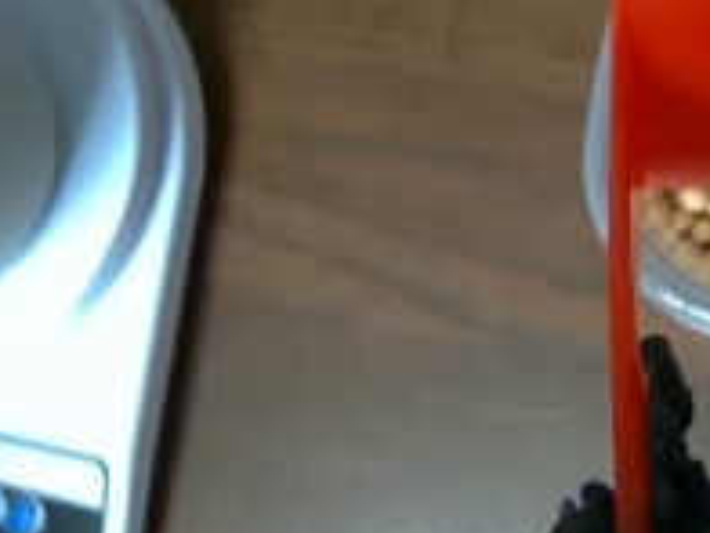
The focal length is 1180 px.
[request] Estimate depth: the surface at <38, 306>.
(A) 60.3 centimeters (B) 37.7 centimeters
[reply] B
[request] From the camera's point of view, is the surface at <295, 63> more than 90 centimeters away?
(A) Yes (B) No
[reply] B
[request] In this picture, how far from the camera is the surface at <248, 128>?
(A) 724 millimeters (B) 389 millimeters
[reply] B
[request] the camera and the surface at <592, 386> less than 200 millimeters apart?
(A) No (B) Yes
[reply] A
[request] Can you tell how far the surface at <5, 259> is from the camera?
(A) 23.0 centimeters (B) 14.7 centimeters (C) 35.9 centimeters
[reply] C
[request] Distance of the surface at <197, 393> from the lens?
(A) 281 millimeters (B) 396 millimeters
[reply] B
